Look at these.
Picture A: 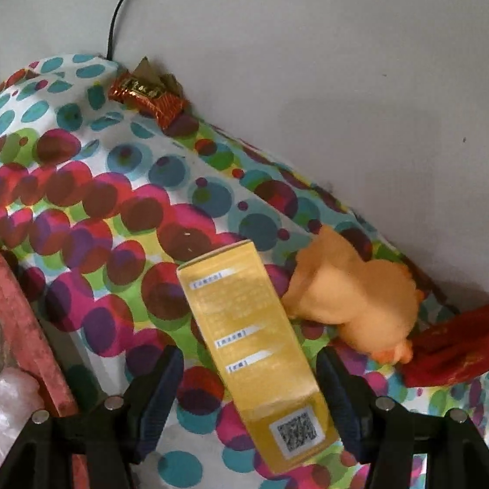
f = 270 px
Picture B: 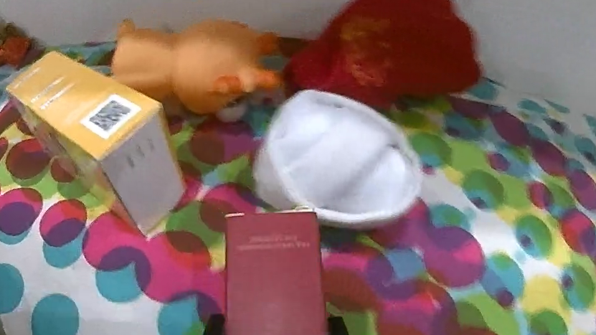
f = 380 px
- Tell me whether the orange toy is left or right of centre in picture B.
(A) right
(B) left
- B
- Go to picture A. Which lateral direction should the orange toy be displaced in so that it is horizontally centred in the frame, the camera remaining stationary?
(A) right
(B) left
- B
